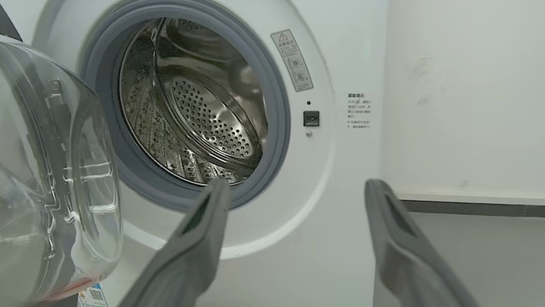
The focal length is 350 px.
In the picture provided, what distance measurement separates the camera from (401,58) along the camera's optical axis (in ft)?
3.17

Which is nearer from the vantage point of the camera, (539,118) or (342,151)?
(342,151)

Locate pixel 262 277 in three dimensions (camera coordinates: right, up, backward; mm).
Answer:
(-18, -213, -587)

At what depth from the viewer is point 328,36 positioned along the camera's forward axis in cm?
42.1

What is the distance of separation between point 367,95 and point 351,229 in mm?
203

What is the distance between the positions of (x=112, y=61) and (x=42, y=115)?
24.6cm

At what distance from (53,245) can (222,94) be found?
650 millimetres

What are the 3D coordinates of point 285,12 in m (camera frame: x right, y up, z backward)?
(0.016, 0.177, -0.438)

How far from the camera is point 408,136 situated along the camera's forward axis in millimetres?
1032

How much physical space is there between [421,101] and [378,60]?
65.3 centimetres

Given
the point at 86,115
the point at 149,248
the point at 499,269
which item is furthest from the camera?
the point at 499,269

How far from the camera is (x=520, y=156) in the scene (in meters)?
0.97

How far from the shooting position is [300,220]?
1.730ft

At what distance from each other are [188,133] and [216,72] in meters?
0.19

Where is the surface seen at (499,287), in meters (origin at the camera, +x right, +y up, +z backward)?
(0.548, -0.321, -0.779)

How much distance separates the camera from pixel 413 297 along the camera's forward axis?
7.2cm

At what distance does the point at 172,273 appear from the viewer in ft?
0.26

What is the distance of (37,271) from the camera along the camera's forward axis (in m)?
0.30

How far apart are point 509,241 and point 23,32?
1.20 metres

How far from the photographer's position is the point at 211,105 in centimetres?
93.1

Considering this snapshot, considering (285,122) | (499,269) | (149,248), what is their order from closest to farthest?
(285,122)
(149,248)
(499,269)

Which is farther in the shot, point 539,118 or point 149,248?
point 539,118
